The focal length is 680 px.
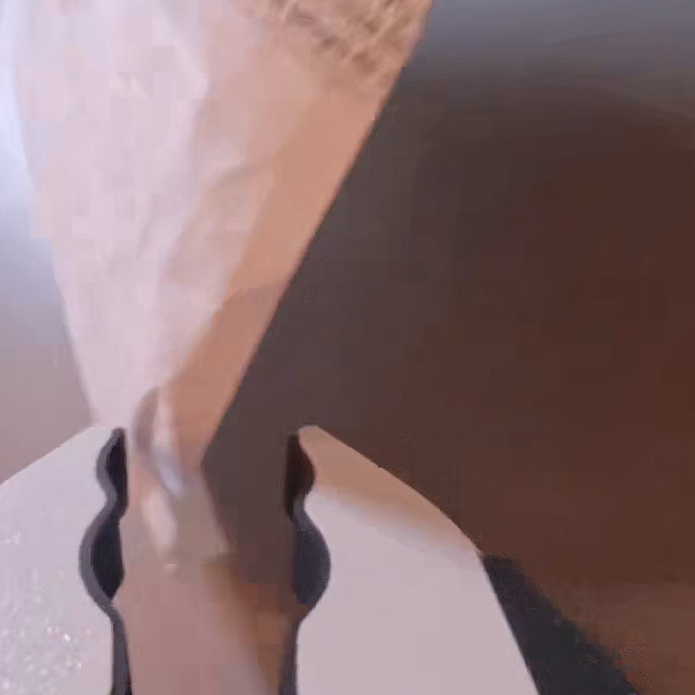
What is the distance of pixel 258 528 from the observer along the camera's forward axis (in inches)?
8.00

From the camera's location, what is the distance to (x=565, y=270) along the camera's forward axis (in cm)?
22.8

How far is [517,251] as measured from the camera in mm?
232

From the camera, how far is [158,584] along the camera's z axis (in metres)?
0.198

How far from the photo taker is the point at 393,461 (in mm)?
209

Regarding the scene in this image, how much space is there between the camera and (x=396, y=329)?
225mm

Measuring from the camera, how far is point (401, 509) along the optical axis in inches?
4.07

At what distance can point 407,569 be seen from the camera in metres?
0.091
